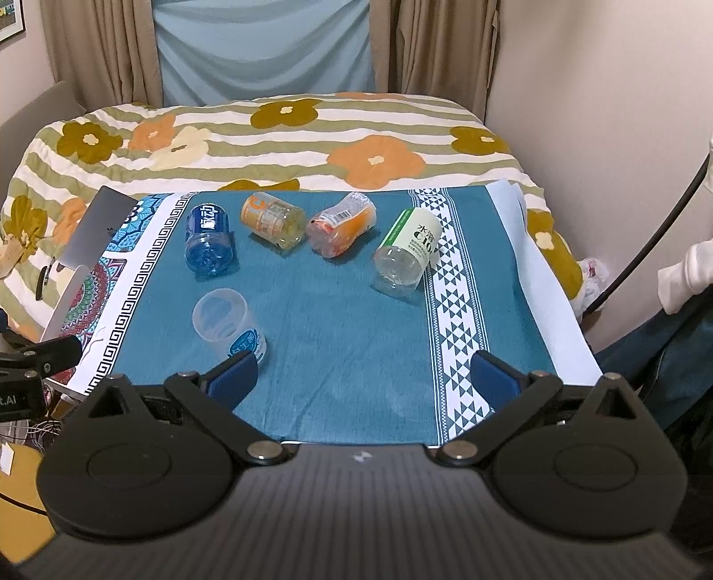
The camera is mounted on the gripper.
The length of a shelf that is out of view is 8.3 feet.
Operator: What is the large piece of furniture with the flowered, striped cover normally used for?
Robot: It is normally used for sleeping or resting on.
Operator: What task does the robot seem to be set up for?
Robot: Picking up or sorting plastic containers
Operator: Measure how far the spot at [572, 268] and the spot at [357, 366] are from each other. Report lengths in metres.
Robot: 0.535
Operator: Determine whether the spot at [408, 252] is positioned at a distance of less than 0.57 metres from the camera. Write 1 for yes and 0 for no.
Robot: 1
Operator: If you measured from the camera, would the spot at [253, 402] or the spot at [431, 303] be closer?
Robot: spot at [253, 402]
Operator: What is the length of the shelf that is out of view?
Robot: 8.3 feet
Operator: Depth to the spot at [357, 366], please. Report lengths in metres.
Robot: 0.343
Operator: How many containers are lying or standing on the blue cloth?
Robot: There are five containers on the blue cloth.
